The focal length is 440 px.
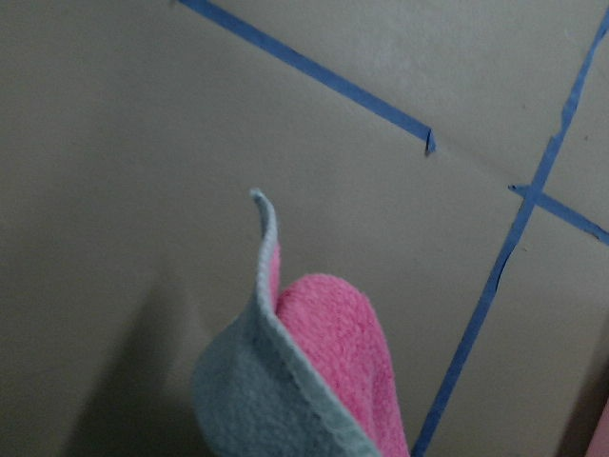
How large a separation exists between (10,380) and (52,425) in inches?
1.35

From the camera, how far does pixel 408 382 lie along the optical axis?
29.2 cm

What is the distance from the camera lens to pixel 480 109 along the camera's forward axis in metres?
0.303

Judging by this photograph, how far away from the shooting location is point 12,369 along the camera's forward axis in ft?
0.802

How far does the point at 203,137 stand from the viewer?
26.5 centimetres

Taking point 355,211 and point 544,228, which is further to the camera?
point 544,228

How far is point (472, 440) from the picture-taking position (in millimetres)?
302

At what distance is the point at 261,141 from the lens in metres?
0.272

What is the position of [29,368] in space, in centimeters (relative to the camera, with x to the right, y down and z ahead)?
(-15.5, 8.0, 24.6)

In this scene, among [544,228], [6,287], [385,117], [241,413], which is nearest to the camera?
[241,413]

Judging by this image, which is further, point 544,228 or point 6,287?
point 544,228

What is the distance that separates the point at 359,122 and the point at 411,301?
4.83 inches

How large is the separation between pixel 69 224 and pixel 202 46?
13.0 centimetres

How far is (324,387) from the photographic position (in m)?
0.115

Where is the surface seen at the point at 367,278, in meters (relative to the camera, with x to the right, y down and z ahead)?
(0.040, 0.033, 0.286)

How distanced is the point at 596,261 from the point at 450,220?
12.2 centimetres

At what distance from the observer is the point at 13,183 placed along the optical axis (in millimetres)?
245

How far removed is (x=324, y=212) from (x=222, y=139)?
7.8 cm

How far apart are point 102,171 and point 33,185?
37mm

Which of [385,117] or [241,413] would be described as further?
[385,117]

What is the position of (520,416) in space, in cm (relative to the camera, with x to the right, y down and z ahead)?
(15.2, 13.4, 31.0)

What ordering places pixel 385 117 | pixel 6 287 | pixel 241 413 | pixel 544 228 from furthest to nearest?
pixel 544 228 > pixel 385 117 > pixel 6 287 > pixel 241 413

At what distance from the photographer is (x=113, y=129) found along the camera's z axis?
0.255 metres
